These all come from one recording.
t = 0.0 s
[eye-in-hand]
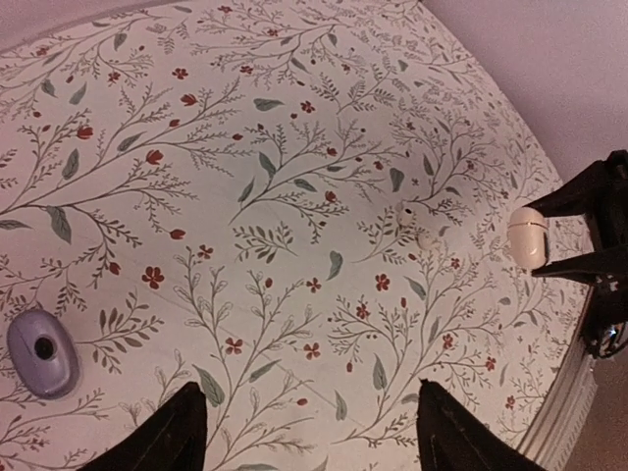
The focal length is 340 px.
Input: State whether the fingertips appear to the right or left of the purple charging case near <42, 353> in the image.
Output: Right.
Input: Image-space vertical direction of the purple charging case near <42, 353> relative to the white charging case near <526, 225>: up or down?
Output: Down.
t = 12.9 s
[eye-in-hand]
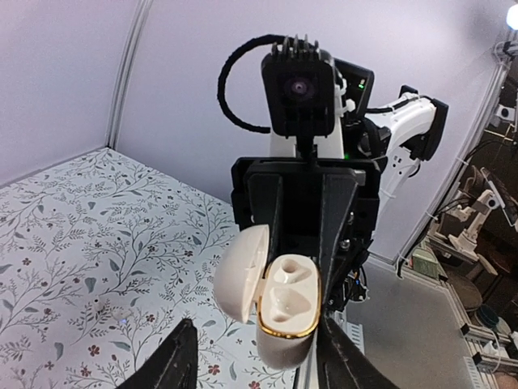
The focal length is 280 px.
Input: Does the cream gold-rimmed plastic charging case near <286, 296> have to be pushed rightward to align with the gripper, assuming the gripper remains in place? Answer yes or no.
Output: No.
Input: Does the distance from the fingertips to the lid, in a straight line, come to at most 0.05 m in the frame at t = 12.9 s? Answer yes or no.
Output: Yes.
